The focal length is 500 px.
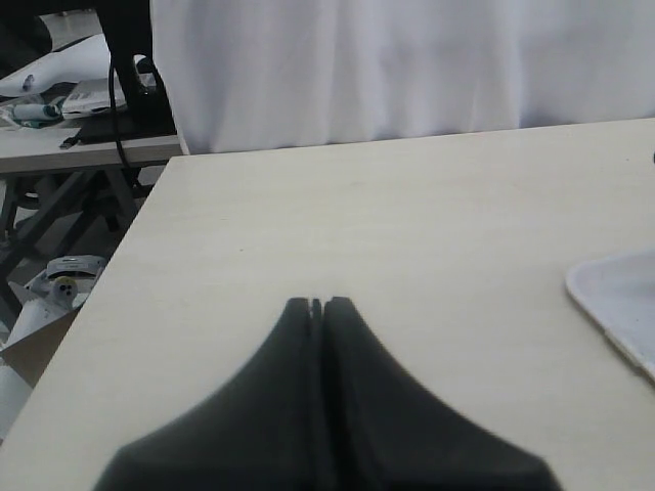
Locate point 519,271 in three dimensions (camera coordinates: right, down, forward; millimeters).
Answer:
(161, 41, 420)

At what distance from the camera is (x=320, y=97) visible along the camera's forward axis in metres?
0.638

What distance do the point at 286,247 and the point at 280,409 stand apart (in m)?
0.413

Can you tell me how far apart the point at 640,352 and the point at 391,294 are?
17.2cm

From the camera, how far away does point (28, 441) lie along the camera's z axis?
1.053 ft

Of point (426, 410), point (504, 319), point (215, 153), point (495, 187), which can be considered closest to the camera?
point (426, 410)

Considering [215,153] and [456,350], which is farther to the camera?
[215,153]

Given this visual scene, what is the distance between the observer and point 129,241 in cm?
51.1

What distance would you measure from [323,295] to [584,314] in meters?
0.196

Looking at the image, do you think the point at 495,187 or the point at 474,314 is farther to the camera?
the point at 495,187

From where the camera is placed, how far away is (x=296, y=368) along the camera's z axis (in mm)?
82

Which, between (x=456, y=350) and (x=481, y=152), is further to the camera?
(x=481, y=152)

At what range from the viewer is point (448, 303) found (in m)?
0.394

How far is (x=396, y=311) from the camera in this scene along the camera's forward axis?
1.284ft

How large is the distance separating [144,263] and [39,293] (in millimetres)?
880

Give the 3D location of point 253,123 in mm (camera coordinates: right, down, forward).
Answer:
(-95, -130, 660)

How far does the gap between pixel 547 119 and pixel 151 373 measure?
1.870 ft

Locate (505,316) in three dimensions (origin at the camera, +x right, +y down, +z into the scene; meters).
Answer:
(0.133, 0.070, 0.377)

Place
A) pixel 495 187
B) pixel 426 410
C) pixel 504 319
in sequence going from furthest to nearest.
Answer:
pixel 495 187 → pixel 504 319 → pixel 426 410

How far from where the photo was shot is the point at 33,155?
0.736 metres

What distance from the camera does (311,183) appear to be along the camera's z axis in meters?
0.584

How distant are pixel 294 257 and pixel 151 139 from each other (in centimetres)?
38.7

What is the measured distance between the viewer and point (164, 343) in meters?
0.384
